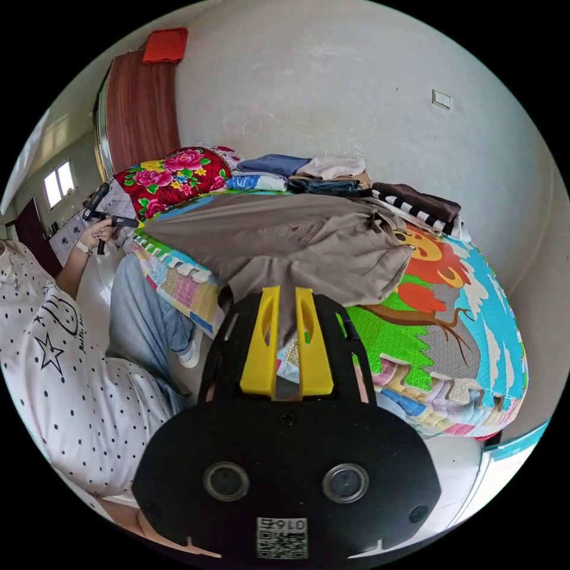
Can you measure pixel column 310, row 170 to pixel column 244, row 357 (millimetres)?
943 millimetres

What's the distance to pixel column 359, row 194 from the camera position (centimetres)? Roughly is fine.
70 centimetres

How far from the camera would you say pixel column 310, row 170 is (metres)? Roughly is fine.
0.74 metres

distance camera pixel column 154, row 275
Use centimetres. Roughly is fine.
45 centimetres

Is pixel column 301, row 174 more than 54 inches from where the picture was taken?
No

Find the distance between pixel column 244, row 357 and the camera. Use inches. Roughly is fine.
3 inches

